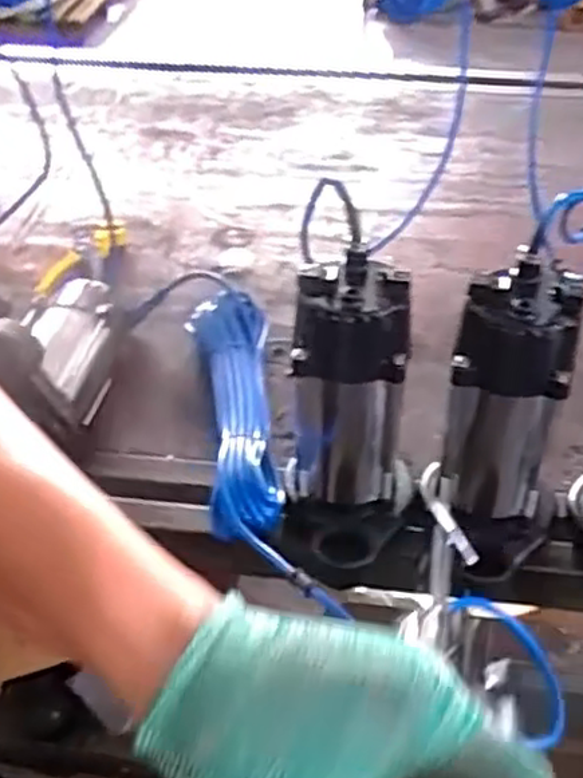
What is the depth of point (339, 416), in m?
0.66
